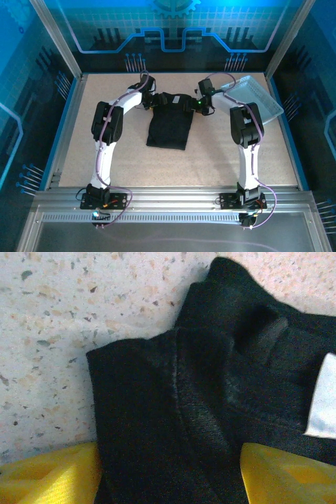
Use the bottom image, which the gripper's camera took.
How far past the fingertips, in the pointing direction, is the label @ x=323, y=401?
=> 3.0 cm more.
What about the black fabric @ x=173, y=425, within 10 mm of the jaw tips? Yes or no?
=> No
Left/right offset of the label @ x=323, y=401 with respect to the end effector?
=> For the label @ x=323, y=401: 8.6 cm to the right.
